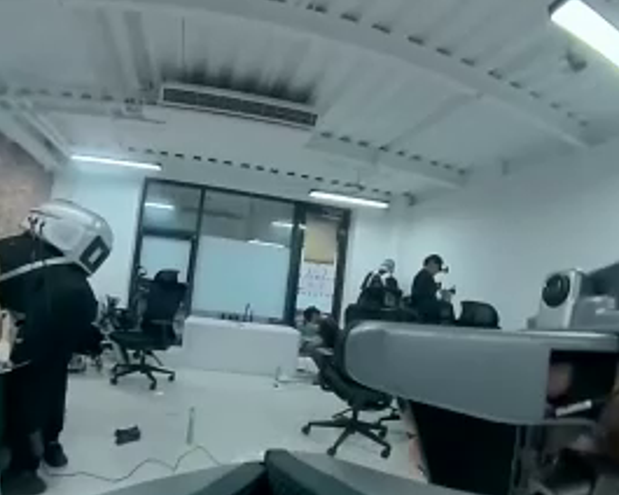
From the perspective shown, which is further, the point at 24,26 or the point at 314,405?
the point at 314,405

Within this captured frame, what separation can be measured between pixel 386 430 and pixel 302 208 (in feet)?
10.354

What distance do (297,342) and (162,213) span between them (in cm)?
248.6

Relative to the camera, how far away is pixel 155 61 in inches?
105.41

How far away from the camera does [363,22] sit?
221.0 cm

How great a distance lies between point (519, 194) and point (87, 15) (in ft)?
14.580

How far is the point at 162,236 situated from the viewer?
447.5 centimetres

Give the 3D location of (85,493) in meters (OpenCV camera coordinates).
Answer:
(-0.986, 1.101, 1.154)

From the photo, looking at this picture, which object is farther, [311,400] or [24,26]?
[311,400]

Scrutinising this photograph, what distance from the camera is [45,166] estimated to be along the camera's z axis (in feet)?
13.243

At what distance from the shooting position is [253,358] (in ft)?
13.069

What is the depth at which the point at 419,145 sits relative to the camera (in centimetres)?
407.7

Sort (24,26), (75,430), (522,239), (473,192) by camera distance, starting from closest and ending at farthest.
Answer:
(75,430)
(24,26)
(522,239)
(473,192)

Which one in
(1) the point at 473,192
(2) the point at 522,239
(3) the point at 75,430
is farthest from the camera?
(1) the point at 473,192

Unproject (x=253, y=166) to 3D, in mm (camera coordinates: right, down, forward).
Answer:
(-756, -1122, 4786)

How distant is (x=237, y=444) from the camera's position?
2033 mm

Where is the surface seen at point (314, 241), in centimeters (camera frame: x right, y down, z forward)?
(6.8, -8.3, 489.1)

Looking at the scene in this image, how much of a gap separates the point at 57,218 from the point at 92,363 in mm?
2629

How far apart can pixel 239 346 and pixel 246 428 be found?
1702 mm

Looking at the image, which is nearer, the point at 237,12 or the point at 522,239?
the point at 237,12

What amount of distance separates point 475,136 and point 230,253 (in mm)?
3258

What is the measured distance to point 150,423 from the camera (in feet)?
6.792

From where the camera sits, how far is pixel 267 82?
3.054 m
